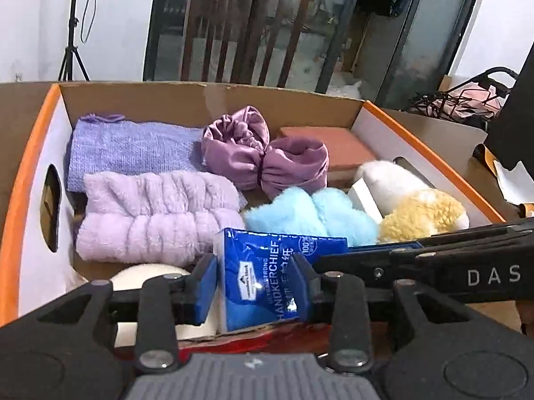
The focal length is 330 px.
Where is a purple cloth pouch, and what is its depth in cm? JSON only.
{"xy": [292, 162], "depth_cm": 26.2}
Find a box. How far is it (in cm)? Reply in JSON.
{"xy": [40, 266], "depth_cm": 12.7}
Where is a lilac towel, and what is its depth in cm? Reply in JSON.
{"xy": [149, 218], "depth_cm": 18.9}
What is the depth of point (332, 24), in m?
1.930
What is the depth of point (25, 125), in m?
0.291
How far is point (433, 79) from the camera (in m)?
2.408
